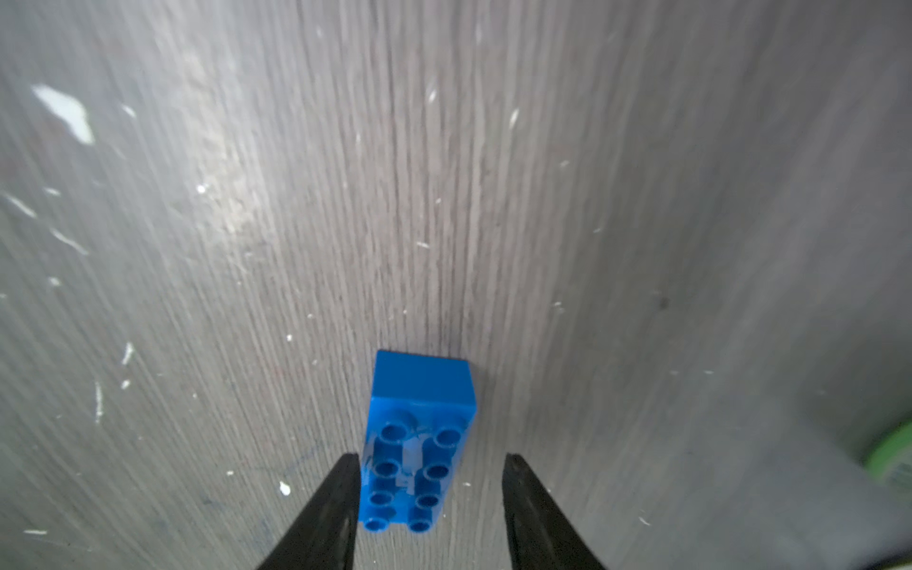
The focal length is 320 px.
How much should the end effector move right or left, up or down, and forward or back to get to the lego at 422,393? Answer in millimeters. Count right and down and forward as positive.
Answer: [-7, -20, 8]
